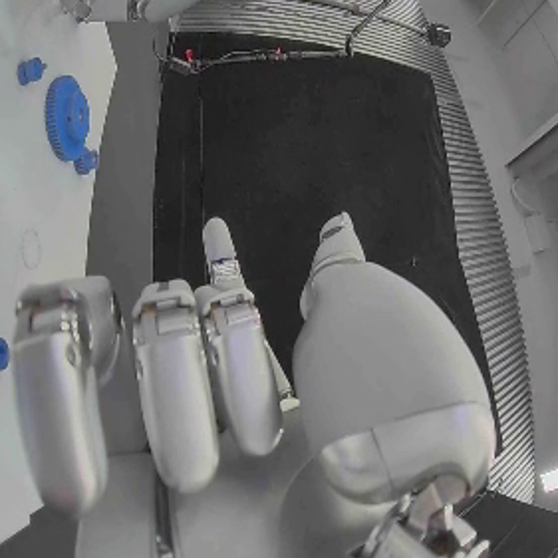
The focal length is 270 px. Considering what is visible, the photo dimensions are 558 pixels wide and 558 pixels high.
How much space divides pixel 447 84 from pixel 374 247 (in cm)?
122.4

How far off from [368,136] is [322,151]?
0.23 meters

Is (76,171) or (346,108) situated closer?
(76,171)

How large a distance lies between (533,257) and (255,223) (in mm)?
1825

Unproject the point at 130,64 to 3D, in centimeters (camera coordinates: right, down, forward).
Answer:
(-25.0, -27.1, 34.5)

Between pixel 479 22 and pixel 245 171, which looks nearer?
pixel 245 171

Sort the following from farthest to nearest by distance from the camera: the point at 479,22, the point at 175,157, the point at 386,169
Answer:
the point at 479,22, the point at 386,169, the point at 175,157

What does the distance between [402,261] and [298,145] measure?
0.56 m

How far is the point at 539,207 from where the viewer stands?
4.422ft

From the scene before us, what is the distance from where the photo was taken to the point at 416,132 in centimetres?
108.6

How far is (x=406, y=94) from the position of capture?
1075 mm

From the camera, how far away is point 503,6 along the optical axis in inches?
58.54

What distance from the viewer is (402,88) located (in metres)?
1.07

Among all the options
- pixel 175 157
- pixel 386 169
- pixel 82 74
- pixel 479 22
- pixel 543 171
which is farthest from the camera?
pixel 479 22

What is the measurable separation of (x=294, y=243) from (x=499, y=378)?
125.7 centimetres

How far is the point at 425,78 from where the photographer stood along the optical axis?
111.4 cm

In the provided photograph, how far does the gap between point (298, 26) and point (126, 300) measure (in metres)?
1.15

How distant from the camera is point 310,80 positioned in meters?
0.96

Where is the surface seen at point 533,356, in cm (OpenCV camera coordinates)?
(154.6, 42.6, 116.7)

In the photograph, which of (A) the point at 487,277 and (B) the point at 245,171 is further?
(A) the point at 487,277

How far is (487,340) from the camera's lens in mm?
1116

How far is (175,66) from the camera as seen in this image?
53.3 cm

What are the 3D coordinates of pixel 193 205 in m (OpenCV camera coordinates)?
(-0.280, -0.187, 0.838)
